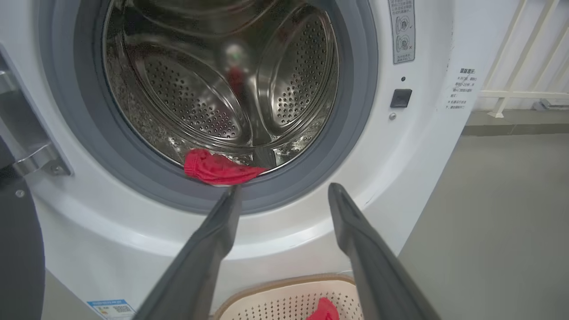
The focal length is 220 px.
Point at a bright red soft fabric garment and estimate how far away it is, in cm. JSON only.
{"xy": [208, 167], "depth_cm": 32.4}
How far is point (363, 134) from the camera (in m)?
0.267
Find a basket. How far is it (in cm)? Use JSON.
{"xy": [283, 300], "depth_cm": 40.0}
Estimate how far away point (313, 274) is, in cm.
39.6
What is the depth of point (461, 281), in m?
0.504
